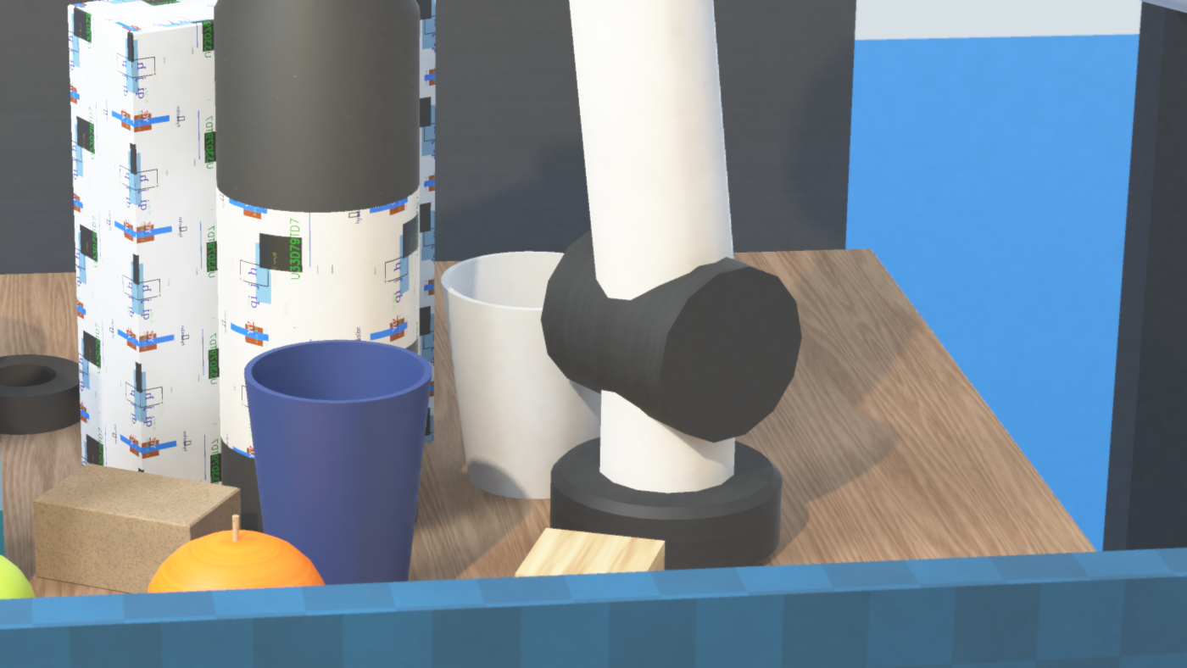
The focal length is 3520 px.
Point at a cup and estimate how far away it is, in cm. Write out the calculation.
Location: (511, 375)
Endpoints: (509, 252), (542, 497)
Size in pixels = √((542 − 509)² + (497 − 252)²) = 247 px
Real size ≈ 11.9 cm
Depth = focal length × real size / size in pixels = 3520 × 11.9 / 247 = 169.6 cm
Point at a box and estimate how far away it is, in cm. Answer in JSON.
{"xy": [123, 525], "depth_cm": 147.9}
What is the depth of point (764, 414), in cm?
151.3
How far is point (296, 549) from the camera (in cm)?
137.9
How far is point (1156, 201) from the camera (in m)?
2.962
